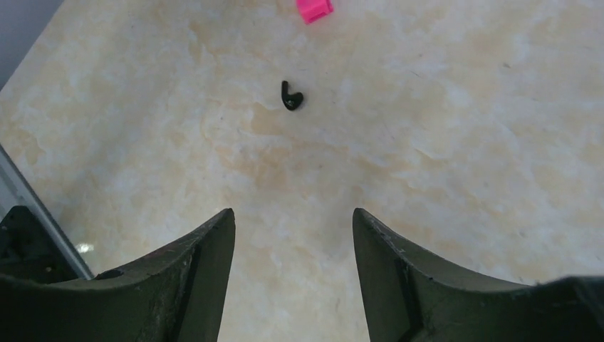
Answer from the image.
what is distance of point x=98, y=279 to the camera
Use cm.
6.9 cm

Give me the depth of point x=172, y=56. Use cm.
32.6 cm

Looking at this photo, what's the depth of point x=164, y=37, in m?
0.331 m

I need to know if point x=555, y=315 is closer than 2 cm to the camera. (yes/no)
no

